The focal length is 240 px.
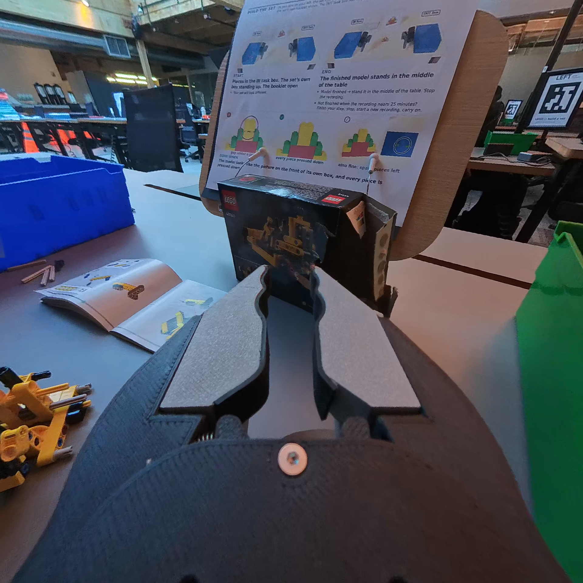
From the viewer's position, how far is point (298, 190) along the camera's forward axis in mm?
215

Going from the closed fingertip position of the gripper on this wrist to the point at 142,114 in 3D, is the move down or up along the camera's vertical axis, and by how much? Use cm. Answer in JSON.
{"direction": "up", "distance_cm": 102.1}

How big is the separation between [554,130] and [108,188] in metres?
2.541

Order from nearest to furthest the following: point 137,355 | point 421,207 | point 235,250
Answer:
point 137,355 → point 421,207 → point 235,250

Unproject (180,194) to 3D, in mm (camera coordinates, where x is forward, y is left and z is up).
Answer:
(661, 299, 261)

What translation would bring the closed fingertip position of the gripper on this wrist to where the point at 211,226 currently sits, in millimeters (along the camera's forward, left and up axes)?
(314, 152, 109)

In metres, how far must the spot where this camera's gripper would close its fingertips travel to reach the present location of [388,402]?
0.102

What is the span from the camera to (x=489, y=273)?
34.7 centimetres

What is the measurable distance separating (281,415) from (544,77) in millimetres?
2623

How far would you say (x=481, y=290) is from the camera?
0.313m

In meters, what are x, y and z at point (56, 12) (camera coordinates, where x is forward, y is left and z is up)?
(4.863, 4.682, 5.551)

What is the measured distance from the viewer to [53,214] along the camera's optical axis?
35.3cm

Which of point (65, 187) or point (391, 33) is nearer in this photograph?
point (391, 33)

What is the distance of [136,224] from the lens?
0.474 metres

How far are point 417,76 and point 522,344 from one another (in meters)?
0.279

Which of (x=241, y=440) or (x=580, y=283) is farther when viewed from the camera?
(x=580, y=283)

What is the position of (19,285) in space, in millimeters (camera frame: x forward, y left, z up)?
(305, 340, 7)

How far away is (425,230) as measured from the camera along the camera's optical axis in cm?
25.1

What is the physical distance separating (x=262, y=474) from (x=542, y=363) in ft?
0.758

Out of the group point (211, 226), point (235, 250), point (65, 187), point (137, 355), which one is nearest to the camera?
point (137, 355)

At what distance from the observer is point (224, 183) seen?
0.244 meters

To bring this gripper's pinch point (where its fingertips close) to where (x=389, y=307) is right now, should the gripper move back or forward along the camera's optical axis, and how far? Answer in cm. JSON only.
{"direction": "forward", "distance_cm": 8.6}

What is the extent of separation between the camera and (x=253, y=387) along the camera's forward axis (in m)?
0.069

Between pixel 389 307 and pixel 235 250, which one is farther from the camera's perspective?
pixel 235 250

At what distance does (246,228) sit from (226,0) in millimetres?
7608

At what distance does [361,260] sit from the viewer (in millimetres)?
214

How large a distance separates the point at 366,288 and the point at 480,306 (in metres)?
0.165
